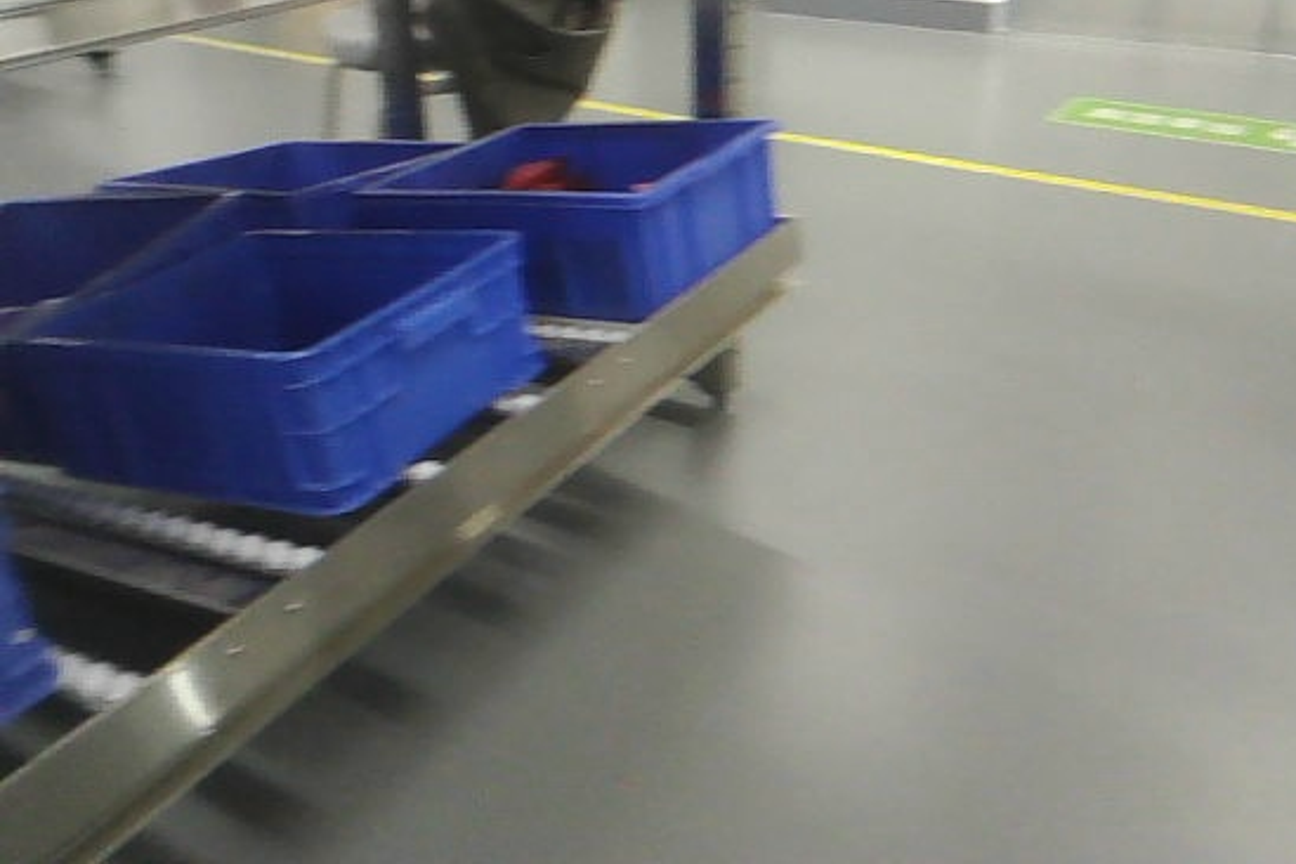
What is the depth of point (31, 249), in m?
1.65
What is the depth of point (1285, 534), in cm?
154.0
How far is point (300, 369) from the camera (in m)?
1.05
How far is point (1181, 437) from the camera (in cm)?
176.6
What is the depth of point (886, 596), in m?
1.46
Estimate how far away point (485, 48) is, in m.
2.42
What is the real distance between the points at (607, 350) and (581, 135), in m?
0.60
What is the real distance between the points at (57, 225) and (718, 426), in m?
1.02
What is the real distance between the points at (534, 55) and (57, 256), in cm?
104.9
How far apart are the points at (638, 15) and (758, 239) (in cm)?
118.7
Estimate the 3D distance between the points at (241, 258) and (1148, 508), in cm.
123.6
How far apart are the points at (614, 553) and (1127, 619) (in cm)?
65.8
